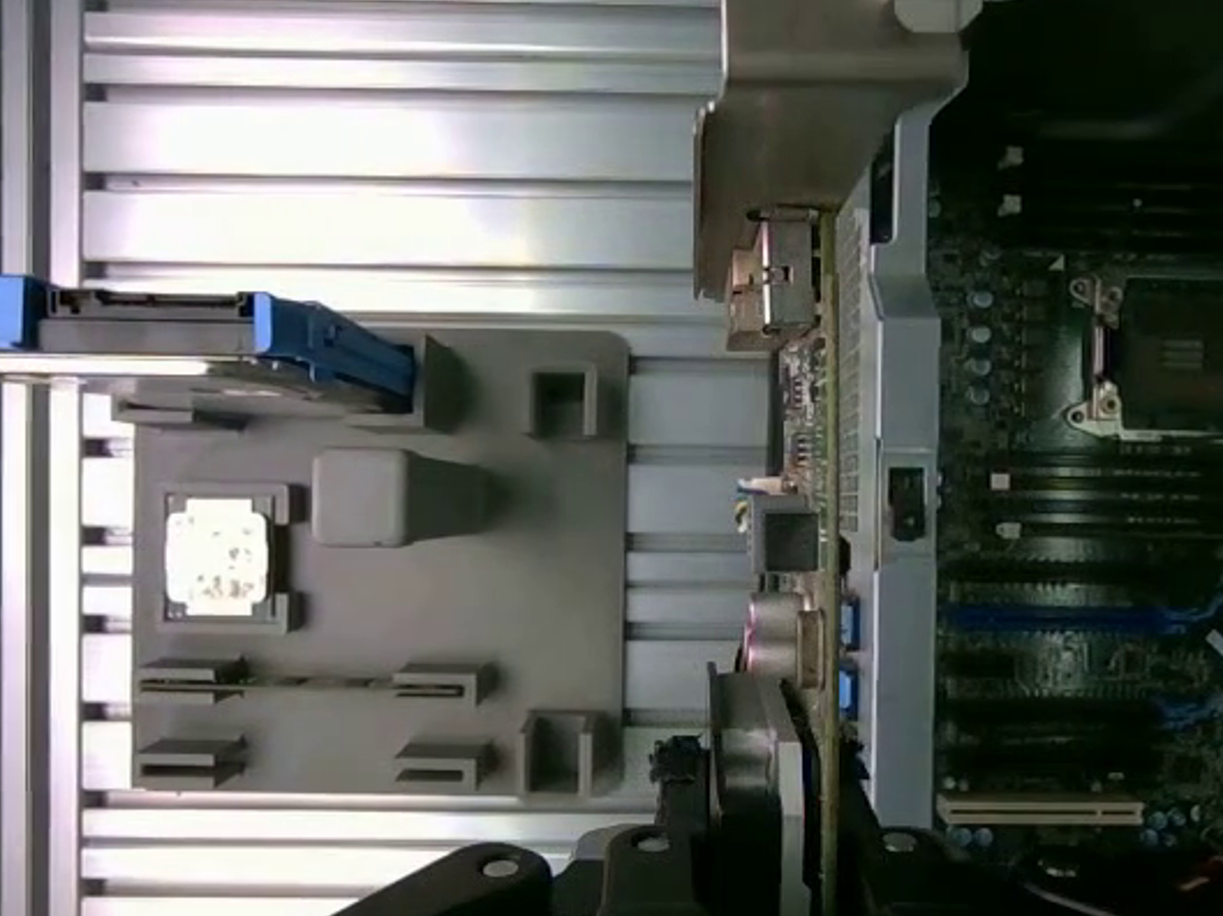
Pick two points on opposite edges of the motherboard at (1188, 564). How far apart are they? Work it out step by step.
Actual span ≈ 30.6 cm
Opposite edges: (1188, 149), (1188, 847)
Apparent span = 847 - 149 = 698 px
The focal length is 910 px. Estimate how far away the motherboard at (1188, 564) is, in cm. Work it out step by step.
Depth = focal length * actual span / apparent span = 910 * 30.6 / 698 = 39.9 cm
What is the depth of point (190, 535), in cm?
38.7
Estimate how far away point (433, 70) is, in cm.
40.6
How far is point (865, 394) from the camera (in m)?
0.255
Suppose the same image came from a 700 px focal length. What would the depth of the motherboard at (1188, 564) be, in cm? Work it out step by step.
Depth = focal length * actual span / apparent span = 700 * 30.6 / 698 = 30.7 cm
